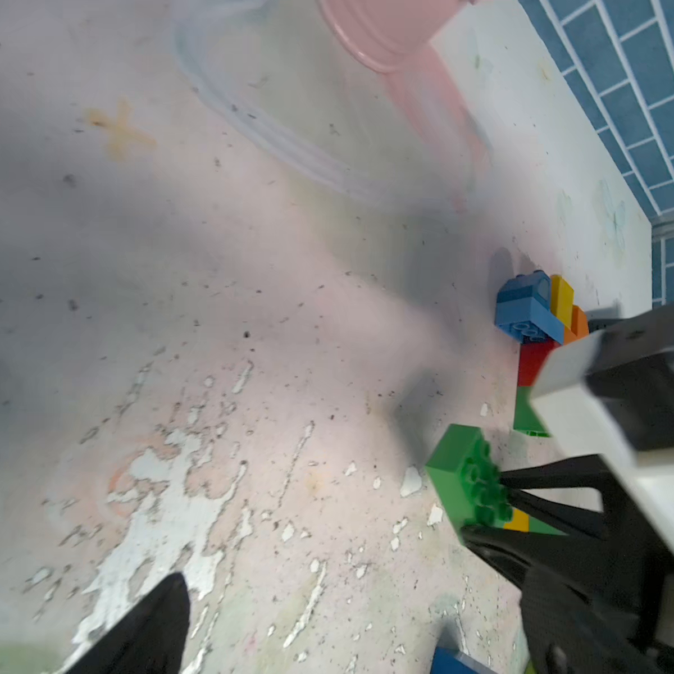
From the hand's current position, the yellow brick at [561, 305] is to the right.
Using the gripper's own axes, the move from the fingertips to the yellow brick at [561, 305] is 0.188 m right, 0.025 m down and 0.267 m forward.
